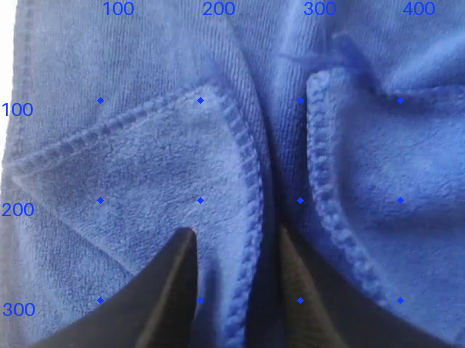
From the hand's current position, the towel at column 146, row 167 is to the left.
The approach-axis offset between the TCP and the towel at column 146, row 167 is 0.01 metres.
